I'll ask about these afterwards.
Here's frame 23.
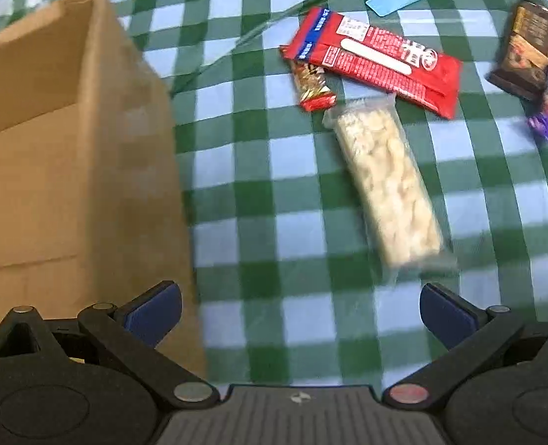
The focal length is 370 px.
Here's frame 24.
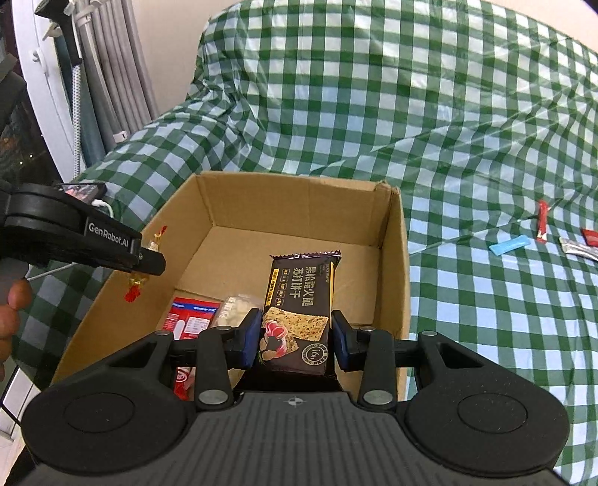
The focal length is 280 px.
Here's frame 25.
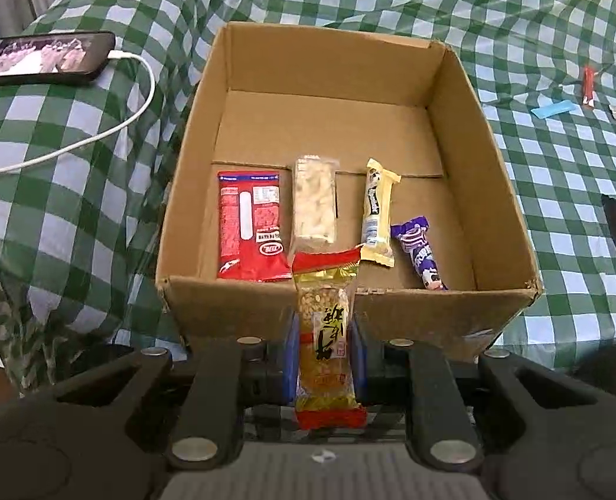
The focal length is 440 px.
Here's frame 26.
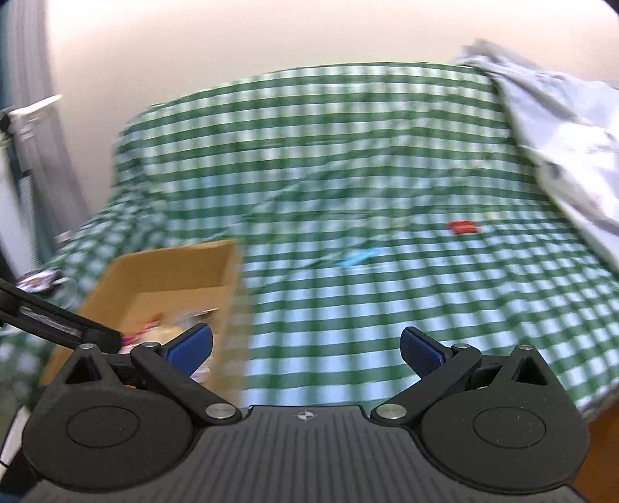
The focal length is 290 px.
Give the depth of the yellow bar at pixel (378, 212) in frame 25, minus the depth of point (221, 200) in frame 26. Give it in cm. -34.6cm.
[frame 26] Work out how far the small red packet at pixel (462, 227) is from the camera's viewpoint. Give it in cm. Around 65.5cm.
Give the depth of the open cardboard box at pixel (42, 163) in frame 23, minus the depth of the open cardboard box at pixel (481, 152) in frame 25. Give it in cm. -13.8cm.
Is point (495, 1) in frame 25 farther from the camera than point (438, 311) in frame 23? Yes.
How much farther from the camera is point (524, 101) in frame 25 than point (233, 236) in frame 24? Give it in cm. 19.1cm.
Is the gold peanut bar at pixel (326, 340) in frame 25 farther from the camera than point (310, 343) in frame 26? No.
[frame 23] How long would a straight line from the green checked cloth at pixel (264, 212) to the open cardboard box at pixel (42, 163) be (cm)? Around 18.8cm.
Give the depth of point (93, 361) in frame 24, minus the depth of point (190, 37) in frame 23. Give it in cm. -8.6cm.
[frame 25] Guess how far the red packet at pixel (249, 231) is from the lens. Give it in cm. Around 39.7cm.
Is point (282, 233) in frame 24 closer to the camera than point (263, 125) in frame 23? No.
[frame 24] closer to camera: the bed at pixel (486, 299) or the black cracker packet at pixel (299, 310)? The black cracker packet.
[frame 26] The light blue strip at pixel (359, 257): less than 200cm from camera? Yes.
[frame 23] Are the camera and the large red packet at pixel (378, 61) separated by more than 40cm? No.
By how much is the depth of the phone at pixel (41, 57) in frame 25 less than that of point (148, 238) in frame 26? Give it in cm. 38.3cm.
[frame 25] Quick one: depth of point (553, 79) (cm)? Around 62.4cm.
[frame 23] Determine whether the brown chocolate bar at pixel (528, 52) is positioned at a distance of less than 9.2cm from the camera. No.
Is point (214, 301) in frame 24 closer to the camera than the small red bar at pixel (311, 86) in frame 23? No.
